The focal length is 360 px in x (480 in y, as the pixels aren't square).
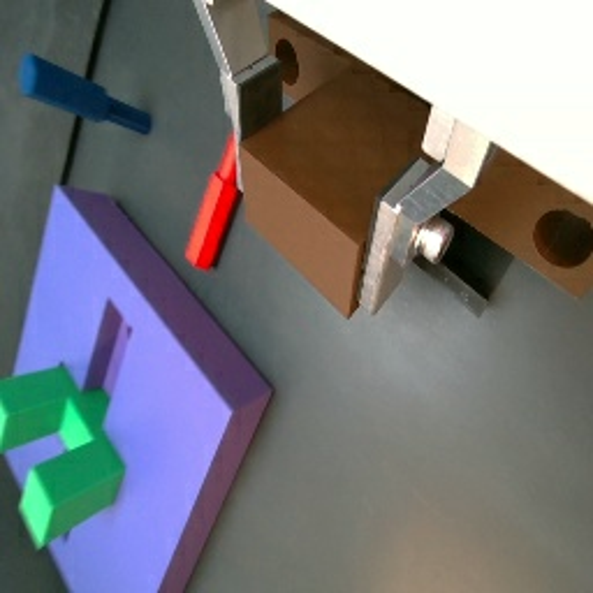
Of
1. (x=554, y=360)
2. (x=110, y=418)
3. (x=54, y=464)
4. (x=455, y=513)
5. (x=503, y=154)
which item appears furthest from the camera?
(x=110, y=418)

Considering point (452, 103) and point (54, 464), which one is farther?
point (54, 464)

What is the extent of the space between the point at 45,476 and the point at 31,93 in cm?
19.9

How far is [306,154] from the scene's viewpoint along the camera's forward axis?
15.1cm

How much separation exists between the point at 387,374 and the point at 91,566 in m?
0.28

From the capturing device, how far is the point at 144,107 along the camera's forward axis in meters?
0.34

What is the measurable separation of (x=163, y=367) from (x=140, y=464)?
65 millimetres

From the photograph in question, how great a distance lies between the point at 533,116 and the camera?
0.198ft

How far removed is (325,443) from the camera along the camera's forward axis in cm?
25.7

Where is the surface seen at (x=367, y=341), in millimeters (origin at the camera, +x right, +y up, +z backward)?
(51, -21, -240)

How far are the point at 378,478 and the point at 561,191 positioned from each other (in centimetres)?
16.3

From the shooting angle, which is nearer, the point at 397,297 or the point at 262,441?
the point at 397,297

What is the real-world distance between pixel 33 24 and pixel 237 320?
29.3 centimetres

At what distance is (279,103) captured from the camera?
161mm

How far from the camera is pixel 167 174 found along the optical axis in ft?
1.06

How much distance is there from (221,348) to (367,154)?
0.17m

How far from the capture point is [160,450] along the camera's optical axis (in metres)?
0.26

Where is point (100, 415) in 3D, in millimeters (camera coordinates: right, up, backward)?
(-160, -74, -306)

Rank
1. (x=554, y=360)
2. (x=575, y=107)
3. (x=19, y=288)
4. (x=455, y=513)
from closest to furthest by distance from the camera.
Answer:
1. (x=575, y=107)
2. (x=554, y=360)
3. (x=455, y=513)
4. (x=19, y=288)

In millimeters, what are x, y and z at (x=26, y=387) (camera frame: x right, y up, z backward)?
(-210, -53, -287)

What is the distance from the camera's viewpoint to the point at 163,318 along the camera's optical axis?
0.26 m

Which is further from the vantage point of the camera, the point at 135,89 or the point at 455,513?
the point at 135,89

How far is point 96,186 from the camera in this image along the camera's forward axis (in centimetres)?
37.5
